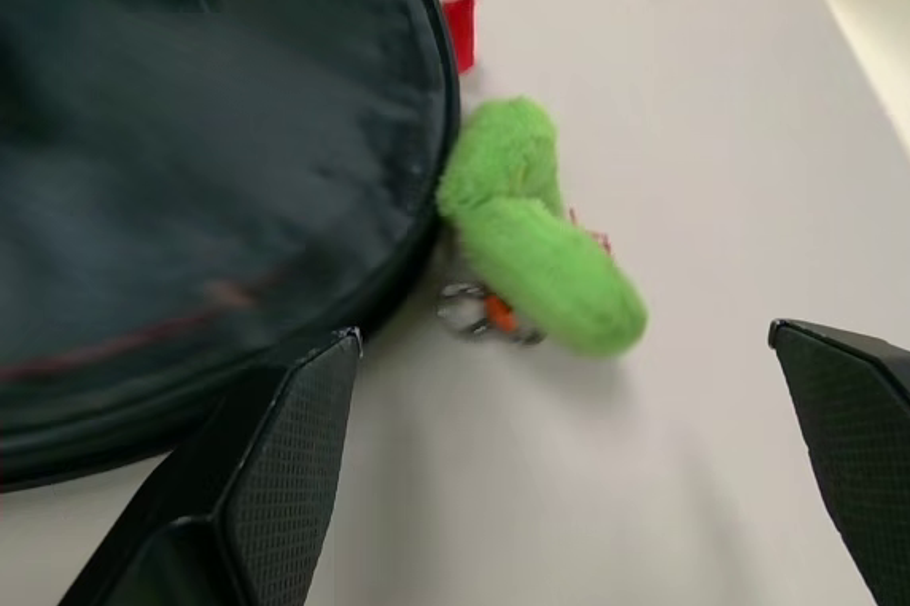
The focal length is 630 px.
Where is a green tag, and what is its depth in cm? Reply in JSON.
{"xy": [533, 237], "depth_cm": 14.9}
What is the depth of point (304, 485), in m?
0.078
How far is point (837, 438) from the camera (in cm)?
8.4
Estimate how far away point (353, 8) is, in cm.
16.6
